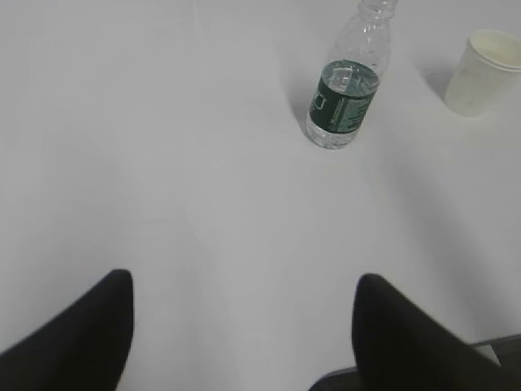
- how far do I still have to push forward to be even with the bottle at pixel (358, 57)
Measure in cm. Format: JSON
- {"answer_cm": 31.1}
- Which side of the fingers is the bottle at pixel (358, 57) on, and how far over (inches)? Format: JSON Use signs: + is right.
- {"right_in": 4.1}
